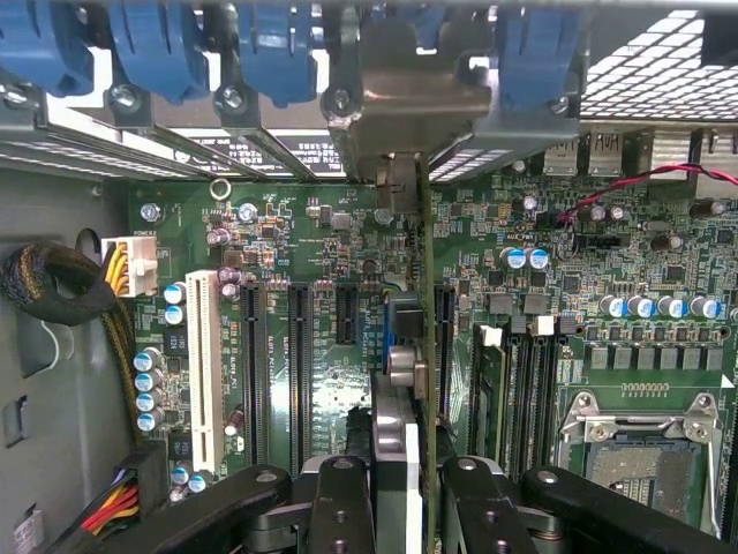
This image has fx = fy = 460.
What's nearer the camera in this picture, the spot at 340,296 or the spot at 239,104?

The spot at 239,104 is closer to the camera.

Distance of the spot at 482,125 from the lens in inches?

3.4 inches.

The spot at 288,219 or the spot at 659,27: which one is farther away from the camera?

That's the spot at 288,219.

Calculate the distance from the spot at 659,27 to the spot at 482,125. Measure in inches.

Somewhere around 1.5 inches.

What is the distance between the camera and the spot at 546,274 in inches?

Close to 7.8 inches.

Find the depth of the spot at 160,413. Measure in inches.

Maybe 8.0 inches.

